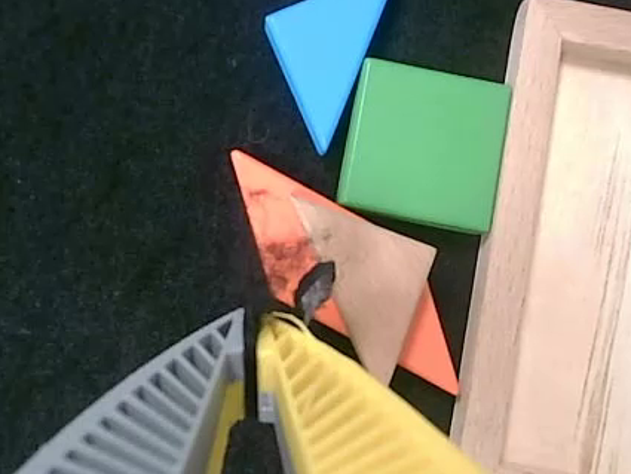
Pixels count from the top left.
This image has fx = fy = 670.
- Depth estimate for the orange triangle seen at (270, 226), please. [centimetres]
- 14.9 centimeters
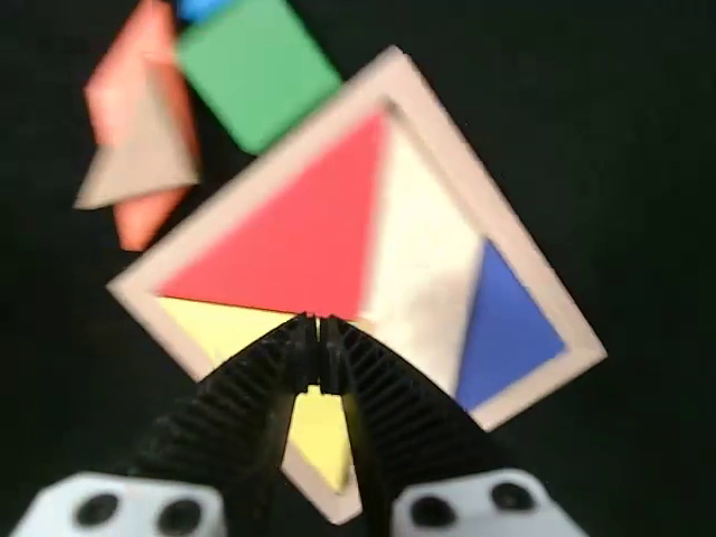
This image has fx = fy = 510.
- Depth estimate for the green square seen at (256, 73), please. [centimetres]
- 14.8 centimeters
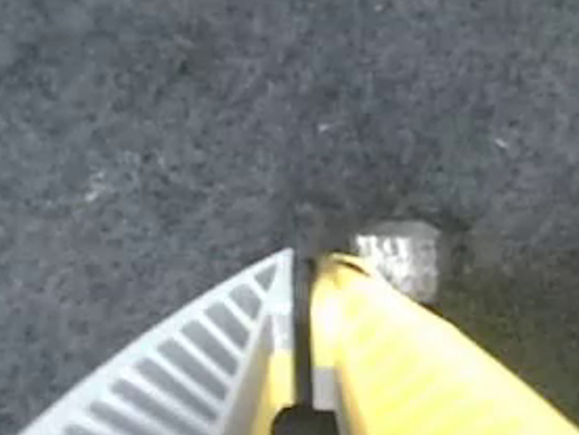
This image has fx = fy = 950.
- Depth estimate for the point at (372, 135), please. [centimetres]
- 11.5 centimeters
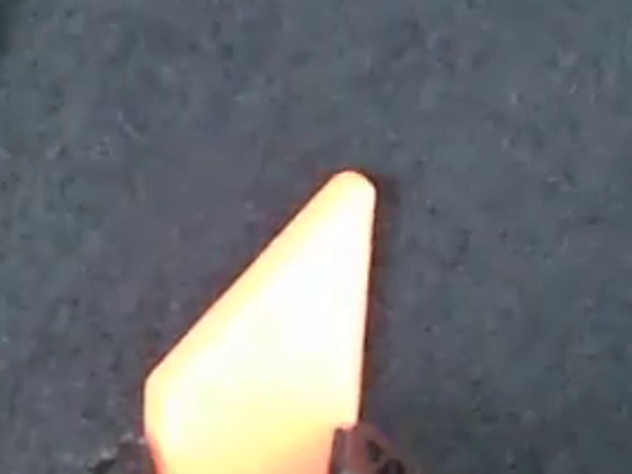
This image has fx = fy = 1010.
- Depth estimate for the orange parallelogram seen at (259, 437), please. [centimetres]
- 12.1 centimeters
